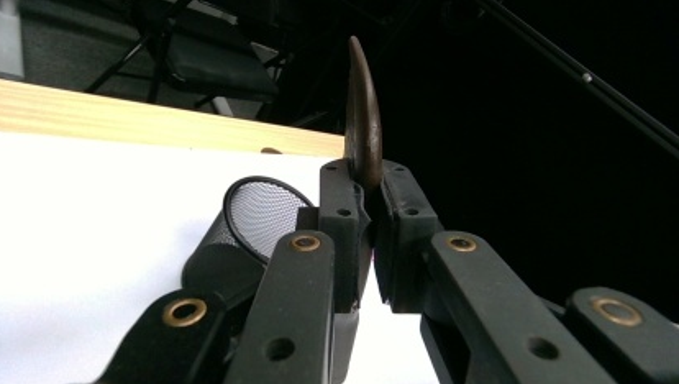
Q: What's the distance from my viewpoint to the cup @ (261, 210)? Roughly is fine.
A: Its depth is about 31 centimetres.
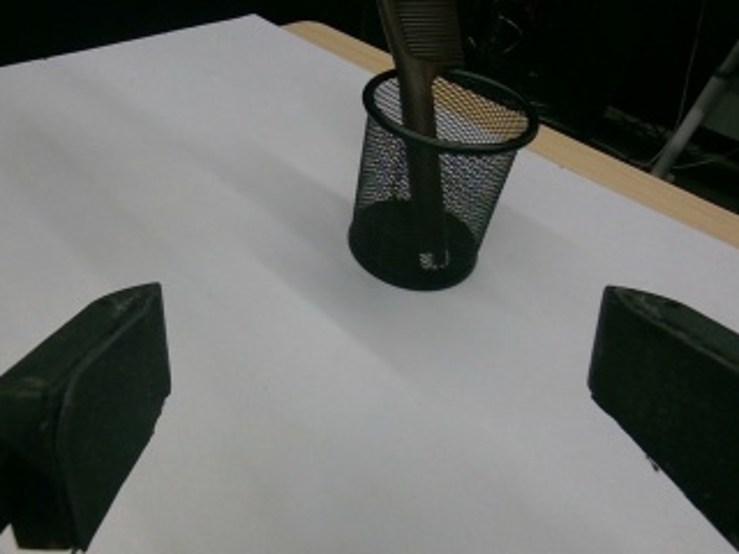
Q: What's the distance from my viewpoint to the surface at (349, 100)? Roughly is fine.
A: Its depth is about 46 centimetres.
